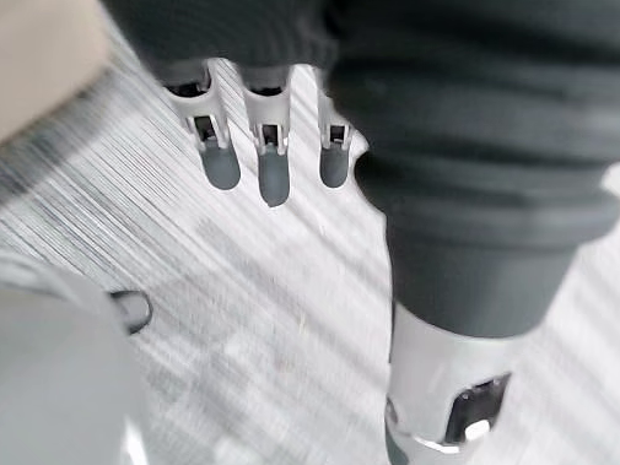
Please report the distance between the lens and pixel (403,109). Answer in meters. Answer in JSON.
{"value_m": 0.050}

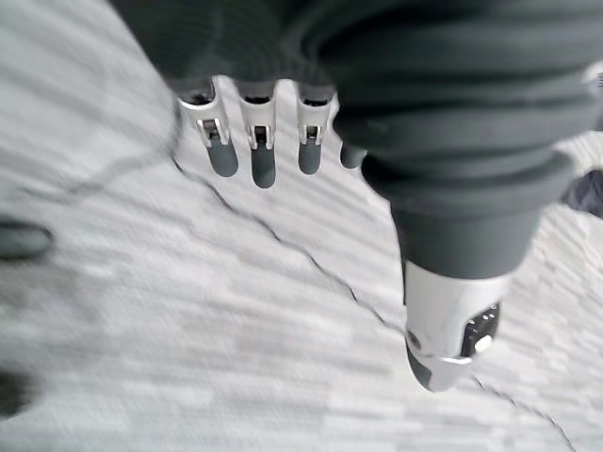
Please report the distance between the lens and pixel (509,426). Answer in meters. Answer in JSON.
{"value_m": 1.250}

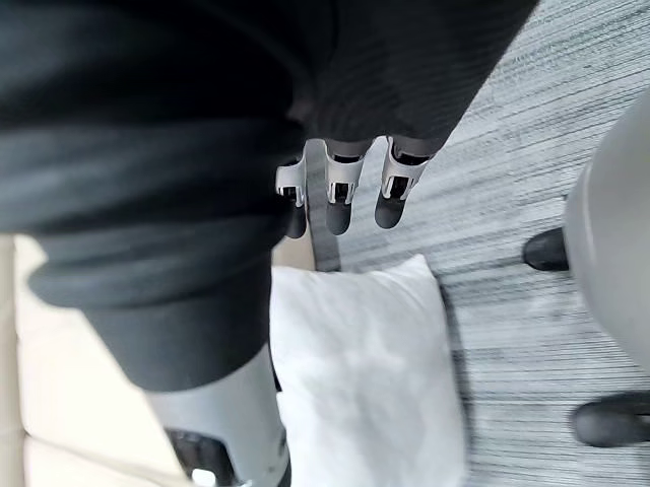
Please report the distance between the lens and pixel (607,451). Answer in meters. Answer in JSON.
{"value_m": 0.448}

